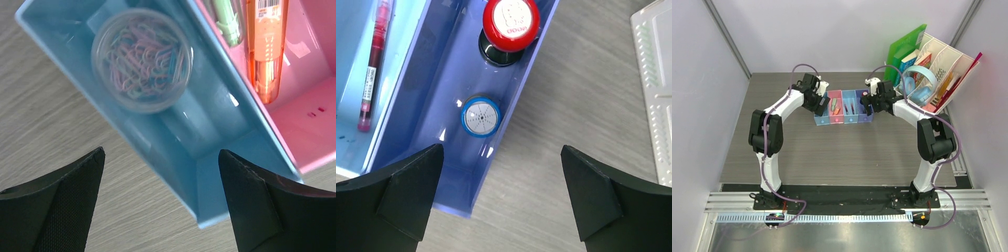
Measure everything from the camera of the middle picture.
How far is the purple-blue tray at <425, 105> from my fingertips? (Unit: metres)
0.095 metres
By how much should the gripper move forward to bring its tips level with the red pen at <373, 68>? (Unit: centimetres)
7.5 centimetres
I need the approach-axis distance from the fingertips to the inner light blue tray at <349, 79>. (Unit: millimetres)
71 millimetres
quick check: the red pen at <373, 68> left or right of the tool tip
left
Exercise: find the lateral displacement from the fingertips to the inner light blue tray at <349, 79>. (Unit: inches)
left: 5.6 inches
